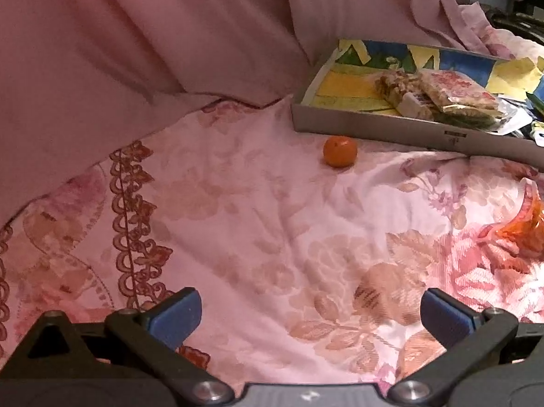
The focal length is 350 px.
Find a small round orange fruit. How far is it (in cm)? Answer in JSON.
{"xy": [339, 151], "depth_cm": 33.1}
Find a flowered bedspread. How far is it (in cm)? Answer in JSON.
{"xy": [262, 220], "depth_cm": 28.6}
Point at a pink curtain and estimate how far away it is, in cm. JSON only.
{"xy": [123, 3], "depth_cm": 31.7}
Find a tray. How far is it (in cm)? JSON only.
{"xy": [369, 126], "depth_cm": 36.2}
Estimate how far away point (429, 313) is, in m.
0.124
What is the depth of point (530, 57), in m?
0.452
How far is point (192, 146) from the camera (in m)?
0.354
